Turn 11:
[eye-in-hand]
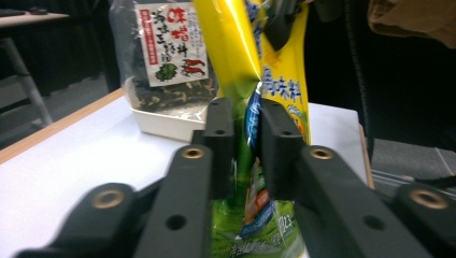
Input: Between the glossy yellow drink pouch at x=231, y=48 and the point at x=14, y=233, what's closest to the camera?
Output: glossy yellow drink pouch at x=231, y=48
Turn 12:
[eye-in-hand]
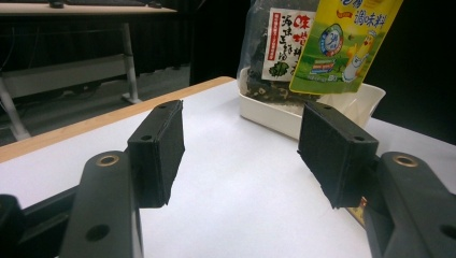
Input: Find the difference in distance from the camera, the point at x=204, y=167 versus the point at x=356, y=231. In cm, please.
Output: 7
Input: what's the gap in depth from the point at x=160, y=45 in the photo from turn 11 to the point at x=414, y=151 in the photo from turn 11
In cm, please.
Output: 103
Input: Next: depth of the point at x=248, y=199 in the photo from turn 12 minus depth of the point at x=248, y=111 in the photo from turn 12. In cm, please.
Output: -16
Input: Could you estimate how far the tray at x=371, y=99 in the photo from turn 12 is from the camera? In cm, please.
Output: 43
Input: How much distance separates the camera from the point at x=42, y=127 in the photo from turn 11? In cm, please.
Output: 163
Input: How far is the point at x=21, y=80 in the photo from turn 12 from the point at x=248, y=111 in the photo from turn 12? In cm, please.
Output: 151
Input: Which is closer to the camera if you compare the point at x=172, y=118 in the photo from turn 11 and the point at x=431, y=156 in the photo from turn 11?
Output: point at x=172, y=118 in the photo from turn 11
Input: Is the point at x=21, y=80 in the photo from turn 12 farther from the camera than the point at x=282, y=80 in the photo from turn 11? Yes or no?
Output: Yes.
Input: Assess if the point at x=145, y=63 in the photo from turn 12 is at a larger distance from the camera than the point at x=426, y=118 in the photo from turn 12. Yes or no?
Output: Yes.
